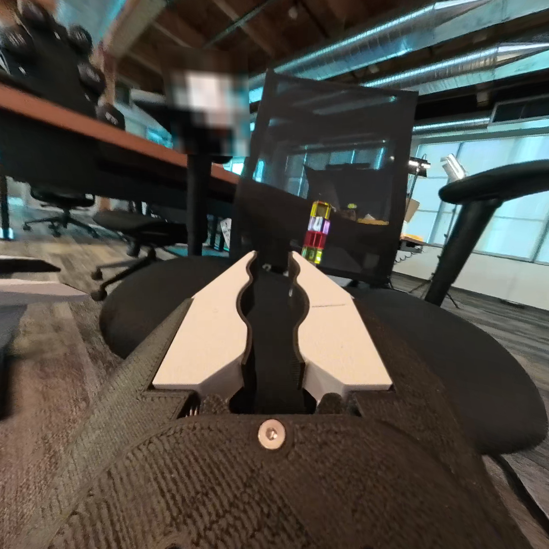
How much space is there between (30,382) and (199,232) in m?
0.69

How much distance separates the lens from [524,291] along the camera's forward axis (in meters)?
3.87

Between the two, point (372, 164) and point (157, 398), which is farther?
point (372, 164)

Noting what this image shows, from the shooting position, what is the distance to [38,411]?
0.58m

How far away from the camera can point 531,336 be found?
2.15 meters

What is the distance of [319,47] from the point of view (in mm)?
3097

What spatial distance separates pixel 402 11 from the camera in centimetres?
243.6

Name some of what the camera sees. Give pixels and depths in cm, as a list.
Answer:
- tower (317,231): 37.2 cm

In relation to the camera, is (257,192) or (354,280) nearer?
(257,192)

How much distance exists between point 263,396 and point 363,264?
0.54 meters

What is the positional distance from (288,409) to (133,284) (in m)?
0.24

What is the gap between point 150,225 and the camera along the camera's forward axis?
1.25 m

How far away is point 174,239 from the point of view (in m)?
1.42

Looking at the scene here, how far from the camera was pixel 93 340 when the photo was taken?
90.1 cm

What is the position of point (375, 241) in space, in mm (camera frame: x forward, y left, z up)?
(638, -280, 91)

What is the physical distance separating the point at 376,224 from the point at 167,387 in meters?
0.67

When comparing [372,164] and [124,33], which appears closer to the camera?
[372,164]

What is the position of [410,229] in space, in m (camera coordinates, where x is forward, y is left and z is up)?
(4.972, -2.935, 0.978)
